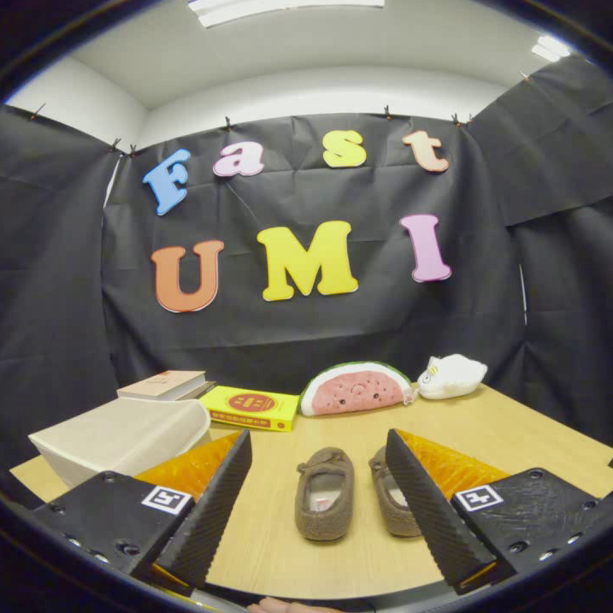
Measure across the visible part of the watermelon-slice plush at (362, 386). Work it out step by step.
Real size ≈ 28.5 cm
Edge pixels: (302, 393), (409, 382)
Apparent size = √((409 − 302)² + (393 − 382)²) = 108 px
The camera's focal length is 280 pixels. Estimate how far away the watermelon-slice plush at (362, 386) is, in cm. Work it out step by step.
Distance = focal length × real size ÷ apparent size = 280 × 28.5 ÷ 108 = 73.9 cm
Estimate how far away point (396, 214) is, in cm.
103.4
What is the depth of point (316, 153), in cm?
104.5
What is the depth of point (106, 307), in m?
0.940
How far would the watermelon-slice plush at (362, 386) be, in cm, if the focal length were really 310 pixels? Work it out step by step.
Distance = focal length × real size ÷ apparent size = 310 × 28.5 ÷ 108 = 81.8 cm
